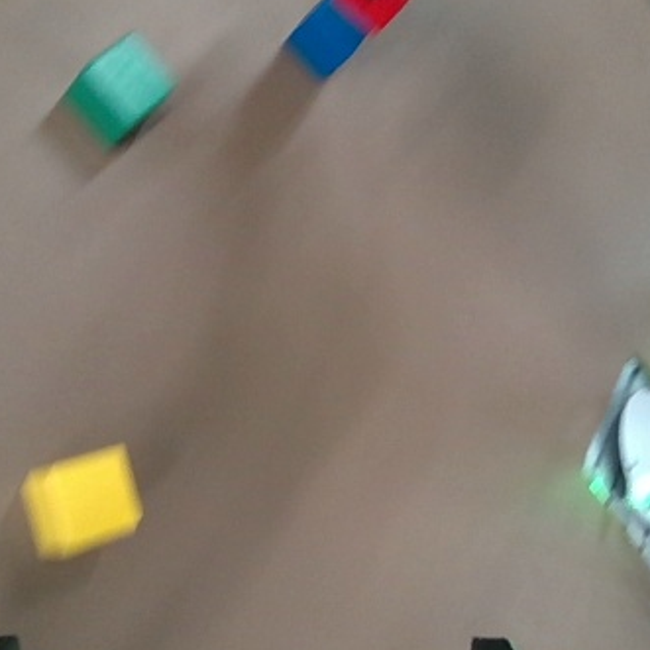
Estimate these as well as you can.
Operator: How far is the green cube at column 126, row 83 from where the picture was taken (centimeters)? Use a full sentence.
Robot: The camera is separated from the green cube at column 126, row 83 by 55.2 cm.
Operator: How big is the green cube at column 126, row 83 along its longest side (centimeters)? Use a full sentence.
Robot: The true length of the green cube at column 126, row 83, not its pixel size, is 7.3 cm.
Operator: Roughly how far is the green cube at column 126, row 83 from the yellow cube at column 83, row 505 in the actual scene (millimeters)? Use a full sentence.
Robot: Measured point to point, the green cube at column 126, row 83 and the yellow cube at column 83, row 505 are 303 mm apart.
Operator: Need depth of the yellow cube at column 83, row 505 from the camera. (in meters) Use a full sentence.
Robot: Measured from the camera, the yellow cube at column 83, row 505 is 0.480 m away.
